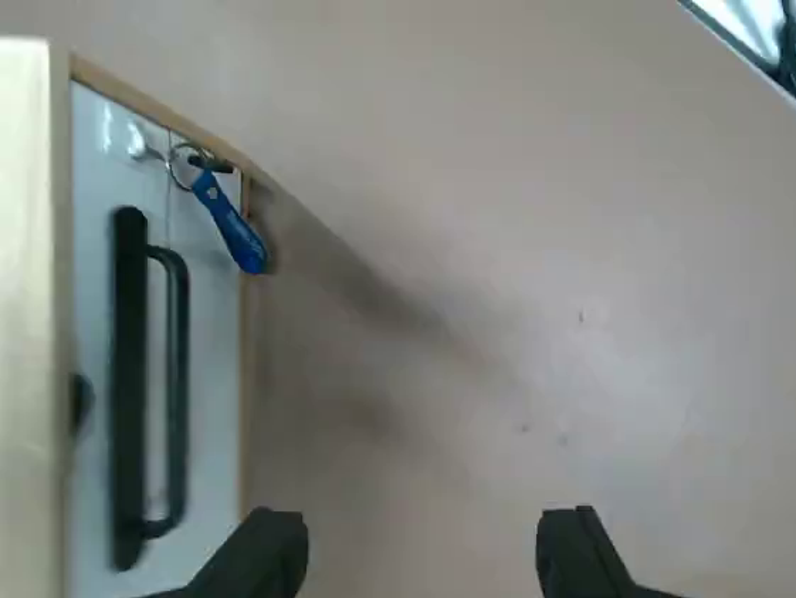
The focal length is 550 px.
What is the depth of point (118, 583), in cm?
31.4
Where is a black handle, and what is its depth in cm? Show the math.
Location: (131, 529)
Endpoints: (148, 539), (151, 246)
Span in pixels = √((151 - 148)² + (539 - 246)²) = 293 px
Real span ≈ 16.9 cm
Depth = focal length × real span / span in pixels = 550 × 16.9 / 293 = 31.7 cm
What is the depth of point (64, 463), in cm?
26.8
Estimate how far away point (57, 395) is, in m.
0.262
